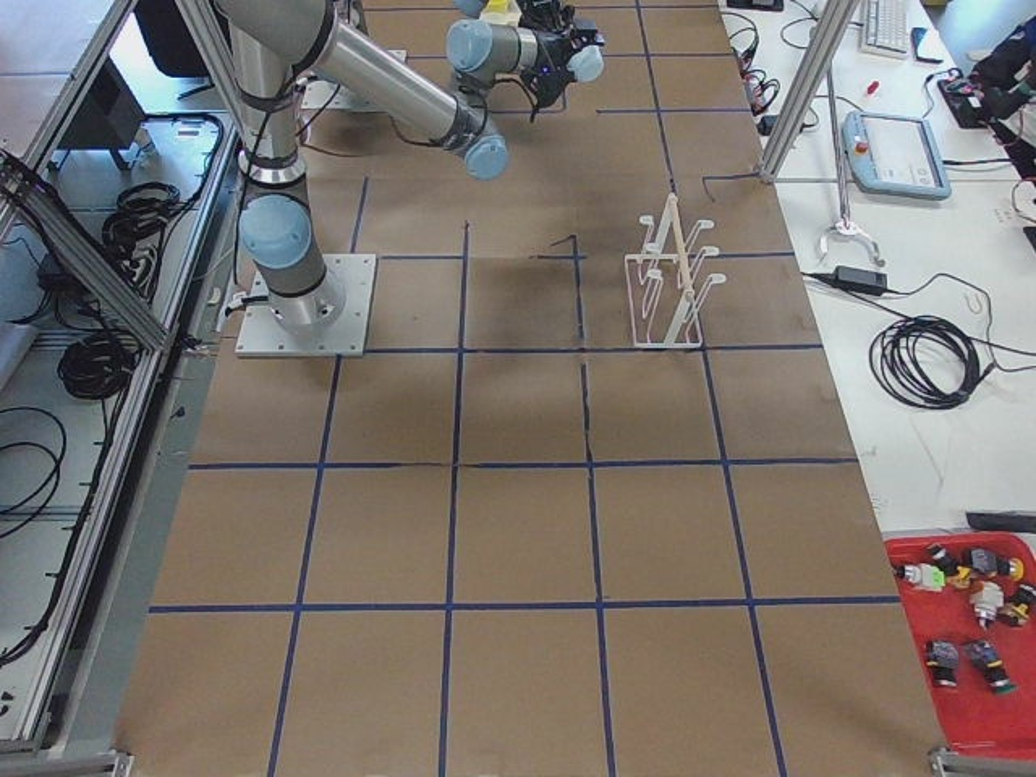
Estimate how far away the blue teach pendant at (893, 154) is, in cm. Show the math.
Physical size ≈ 22.5 cm
Opposite edges: (847, 150), (939, 159)
Apparent size = √((939 - 847)² + (159 - 150)²) = 92 px
Focal length ≈ 600 px
Depth = focal length · physical size / apparent size = 600 · 22.5 / 92 = 146.7 cm
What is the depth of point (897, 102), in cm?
165.4
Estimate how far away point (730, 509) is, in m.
1.017
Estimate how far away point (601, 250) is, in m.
1.305
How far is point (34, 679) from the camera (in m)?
1.490
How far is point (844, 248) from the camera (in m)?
1.400
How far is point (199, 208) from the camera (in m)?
2.285
